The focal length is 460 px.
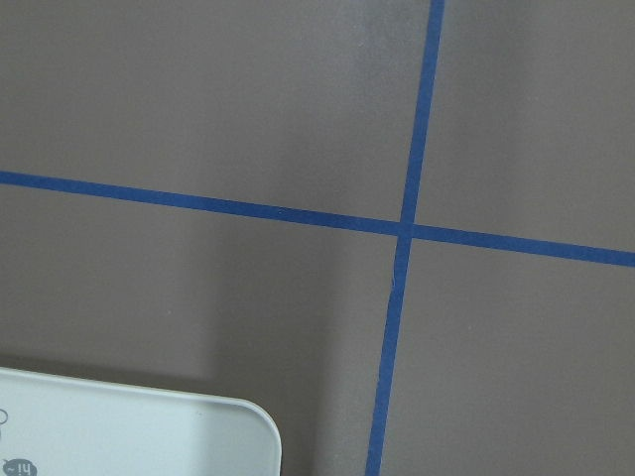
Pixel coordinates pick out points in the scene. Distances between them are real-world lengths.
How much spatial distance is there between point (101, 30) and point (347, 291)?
27.5 cm

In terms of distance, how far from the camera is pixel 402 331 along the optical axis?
0.331 meters

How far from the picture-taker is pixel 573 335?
321 millimetres

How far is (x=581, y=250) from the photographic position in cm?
32.0

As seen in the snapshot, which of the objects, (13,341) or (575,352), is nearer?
(575,352)

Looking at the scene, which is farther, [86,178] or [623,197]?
[86,178]

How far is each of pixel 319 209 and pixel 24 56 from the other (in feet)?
0.864

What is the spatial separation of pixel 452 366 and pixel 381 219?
117mm

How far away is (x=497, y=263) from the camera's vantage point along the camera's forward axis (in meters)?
0.326

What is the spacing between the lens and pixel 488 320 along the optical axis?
0.326m

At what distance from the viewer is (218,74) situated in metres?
0.344

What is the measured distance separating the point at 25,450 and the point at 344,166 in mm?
327

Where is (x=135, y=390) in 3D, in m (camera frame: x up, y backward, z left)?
(-0.114, -0.339, 0.135)

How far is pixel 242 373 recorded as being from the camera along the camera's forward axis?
0.340 m

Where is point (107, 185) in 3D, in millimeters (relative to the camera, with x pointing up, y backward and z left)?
(39, -350, 161)

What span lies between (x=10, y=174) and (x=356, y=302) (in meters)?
0.287

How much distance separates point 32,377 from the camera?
34.6cm

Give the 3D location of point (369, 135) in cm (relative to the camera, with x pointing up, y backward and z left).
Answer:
(7.4, -33.4, -3.8)

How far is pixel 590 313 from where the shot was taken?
0.320m

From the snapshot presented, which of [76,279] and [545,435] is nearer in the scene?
[545,435]

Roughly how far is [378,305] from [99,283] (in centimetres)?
21.2
